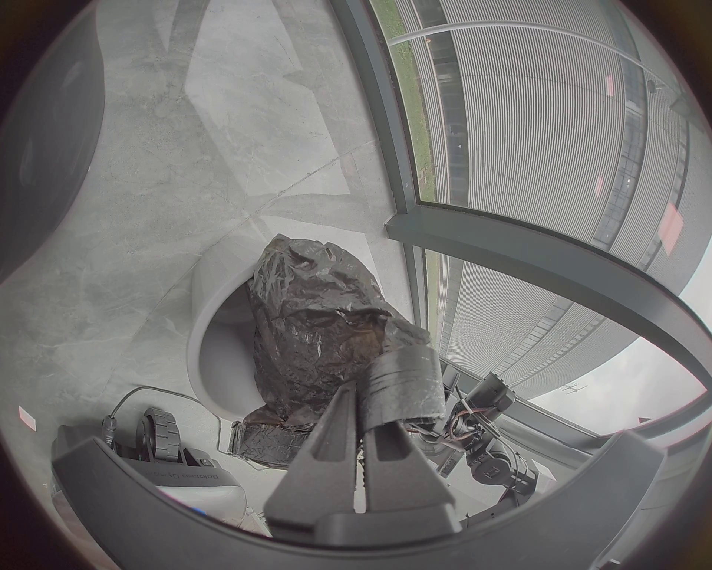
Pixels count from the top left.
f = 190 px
Tell me the distance from the viewpoint to the surface at (316, 232).
0.454 meters
The surface at (201, 222) — depth?
0.262 meters
Work out how much farther the surface at (485, 205) lies from the camera than the surface at (304, 282) does.
0.390 meters
Farther one, the surface at (414, 197) or the surface at (471, 135)?
The surface at (414, 197)
distance from camera to the surface at (215, 305)?
0.125 meters
how far between the surface at (304, 282) and the surface at (485, 205)
0.629 meters
